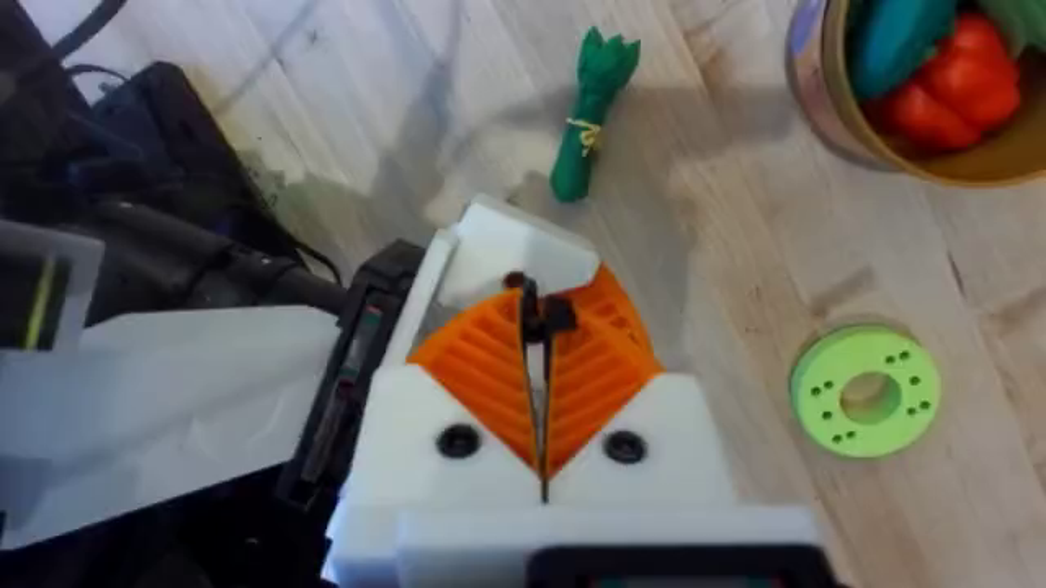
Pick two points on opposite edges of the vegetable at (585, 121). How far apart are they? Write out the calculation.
True span ≈ 9.7 cm
Endpoints: (560, 199), (615, 35)
Span in pixels = √((615 - 560)² + (199 - 35)²) = 173 px
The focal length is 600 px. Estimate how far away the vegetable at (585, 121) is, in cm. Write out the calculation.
Distance = focal length × true span / span in pixels = 600 × 9.7 / 173 = 33.6 cm
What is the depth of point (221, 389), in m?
0.182
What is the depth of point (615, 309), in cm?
22.9
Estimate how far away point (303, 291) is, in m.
0.234
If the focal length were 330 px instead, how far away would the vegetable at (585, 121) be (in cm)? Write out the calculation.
Distance = focal length × true span / span in pixels = 330 × 9.7 / 173 = 18.5 cm
